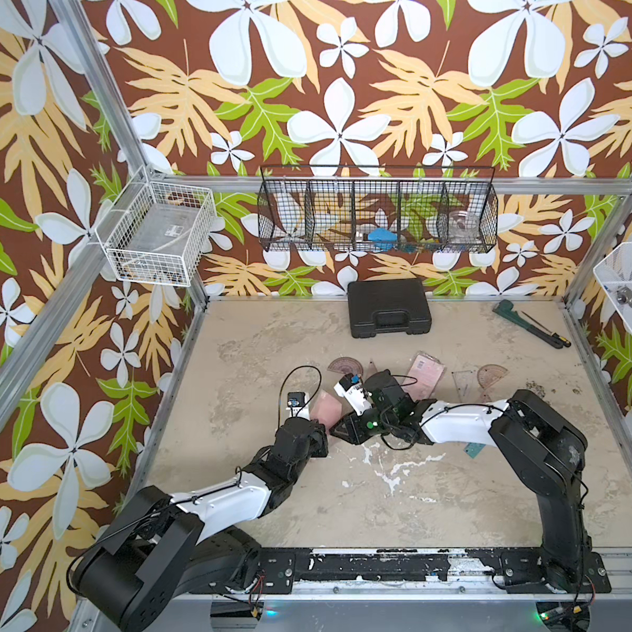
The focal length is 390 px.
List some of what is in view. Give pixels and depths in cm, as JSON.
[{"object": "pink protractor", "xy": [487, 374], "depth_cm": 105.3}, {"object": "black plastic tool case", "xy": [375, 305], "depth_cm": 117.1}, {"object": "green pipe wrench", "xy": [504, 307], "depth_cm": 119.5}]
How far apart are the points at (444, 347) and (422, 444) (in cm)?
44.4
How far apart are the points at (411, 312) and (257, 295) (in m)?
0.517
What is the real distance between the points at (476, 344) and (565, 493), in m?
0.630
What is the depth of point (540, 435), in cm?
55.8
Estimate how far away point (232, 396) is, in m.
1.011
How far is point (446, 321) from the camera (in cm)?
118.4
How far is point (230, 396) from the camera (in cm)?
101.0
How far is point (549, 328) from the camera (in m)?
1.158
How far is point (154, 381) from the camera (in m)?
1.012
